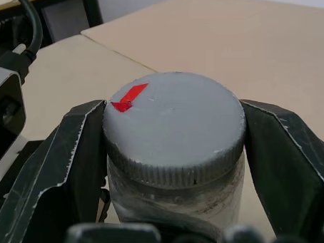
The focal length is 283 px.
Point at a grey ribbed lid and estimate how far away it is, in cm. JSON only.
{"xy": [174, 120], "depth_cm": 8.8}
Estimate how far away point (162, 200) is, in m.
0.08
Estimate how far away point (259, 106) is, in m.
0.09
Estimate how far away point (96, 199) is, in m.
0.08
